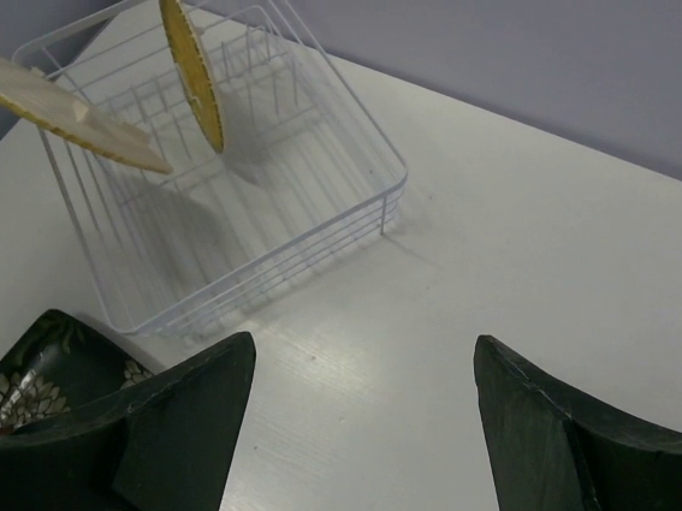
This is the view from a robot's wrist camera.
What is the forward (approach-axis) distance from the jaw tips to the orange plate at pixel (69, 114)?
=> About 9.9 in, forward only.
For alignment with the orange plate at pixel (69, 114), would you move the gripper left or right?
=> Left.
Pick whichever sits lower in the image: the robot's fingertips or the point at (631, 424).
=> The point at (631, 424) is lower in the image.
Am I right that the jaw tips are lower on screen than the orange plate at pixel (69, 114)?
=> Yes.
